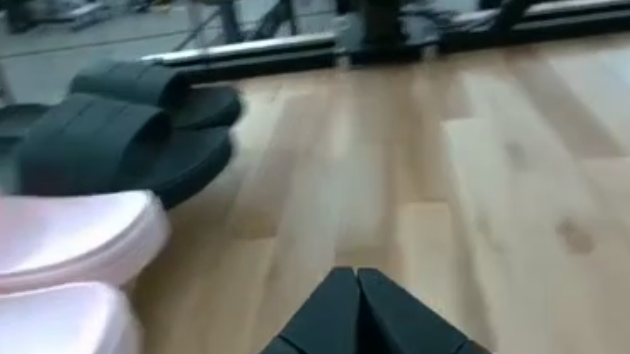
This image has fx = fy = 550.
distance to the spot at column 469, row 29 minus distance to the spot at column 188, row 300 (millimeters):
343
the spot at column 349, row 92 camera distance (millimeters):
641
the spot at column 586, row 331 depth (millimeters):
281
